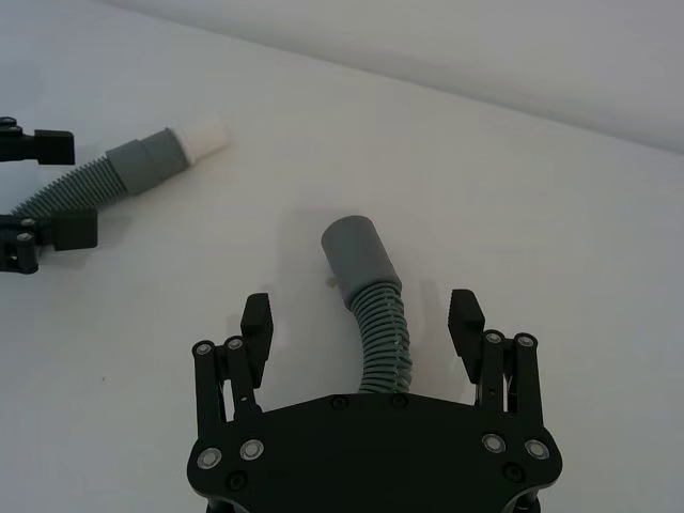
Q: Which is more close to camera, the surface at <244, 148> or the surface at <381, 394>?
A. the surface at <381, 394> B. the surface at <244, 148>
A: A
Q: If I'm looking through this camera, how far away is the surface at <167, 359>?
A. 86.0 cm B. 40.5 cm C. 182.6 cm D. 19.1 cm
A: D
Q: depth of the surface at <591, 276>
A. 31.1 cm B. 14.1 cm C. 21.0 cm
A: C
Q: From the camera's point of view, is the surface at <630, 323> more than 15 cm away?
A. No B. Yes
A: B
